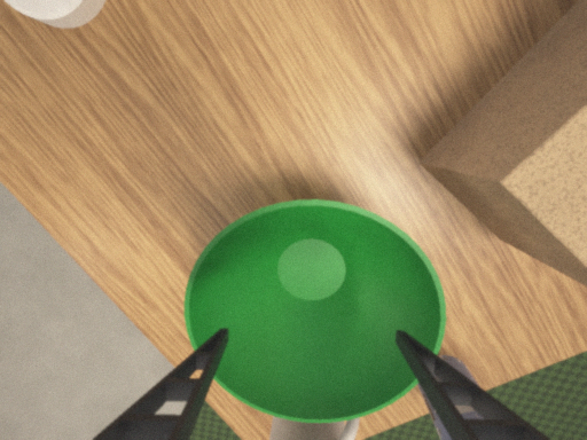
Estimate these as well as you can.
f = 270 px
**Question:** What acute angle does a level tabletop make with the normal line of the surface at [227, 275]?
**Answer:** 32 deg

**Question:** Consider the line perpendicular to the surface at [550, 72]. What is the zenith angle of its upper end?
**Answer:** 90 deg

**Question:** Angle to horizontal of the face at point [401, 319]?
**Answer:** 60 deg

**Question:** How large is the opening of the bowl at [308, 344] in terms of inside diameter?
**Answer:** 17.0cm

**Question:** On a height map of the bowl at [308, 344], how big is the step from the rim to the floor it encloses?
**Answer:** 8.2cm

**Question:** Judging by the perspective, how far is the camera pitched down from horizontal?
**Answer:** 73 deg

